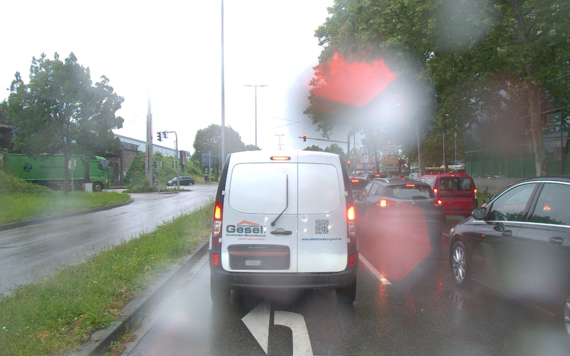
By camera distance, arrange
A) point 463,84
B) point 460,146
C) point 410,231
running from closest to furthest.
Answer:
1. point 410,231
2. point 463,84
3. point 460,146

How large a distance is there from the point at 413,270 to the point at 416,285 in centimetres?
31

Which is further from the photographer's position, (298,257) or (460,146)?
(460,146)

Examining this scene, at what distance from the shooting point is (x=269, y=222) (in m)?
5.46

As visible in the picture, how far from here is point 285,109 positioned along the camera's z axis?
17.8 feet

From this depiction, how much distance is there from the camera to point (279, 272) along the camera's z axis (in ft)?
17.8

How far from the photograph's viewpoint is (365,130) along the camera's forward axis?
47.5 metres

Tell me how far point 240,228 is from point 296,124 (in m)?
1.25

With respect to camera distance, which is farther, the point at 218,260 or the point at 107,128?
the point at 107,128

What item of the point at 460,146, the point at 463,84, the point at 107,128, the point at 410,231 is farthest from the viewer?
the point at 460,146

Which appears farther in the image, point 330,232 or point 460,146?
point 460,146

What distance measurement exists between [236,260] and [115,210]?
25.3 m

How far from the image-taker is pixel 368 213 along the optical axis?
5.54 m

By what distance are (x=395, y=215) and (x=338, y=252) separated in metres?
6.17

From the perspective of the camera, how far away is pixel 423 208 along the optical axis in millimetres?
11357

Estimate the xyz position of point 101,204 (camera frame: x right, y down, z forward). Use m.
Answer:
(-10.05, 1.40, 27.24)

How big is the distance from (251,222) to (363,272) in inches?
52.7

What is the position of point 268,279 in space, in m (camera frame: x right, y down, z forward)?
(-0.18, 1.05, 5.40)

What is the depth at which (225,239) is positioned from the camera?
5.49 m

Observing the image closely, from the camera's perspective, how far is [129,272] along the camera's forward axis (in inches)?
256

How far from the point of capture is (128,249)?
901 cm

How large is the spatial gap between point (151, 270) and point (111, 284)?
108 cm

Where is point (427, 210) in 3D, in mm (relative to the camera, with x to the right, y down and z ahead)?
(3293, 717, 11370)
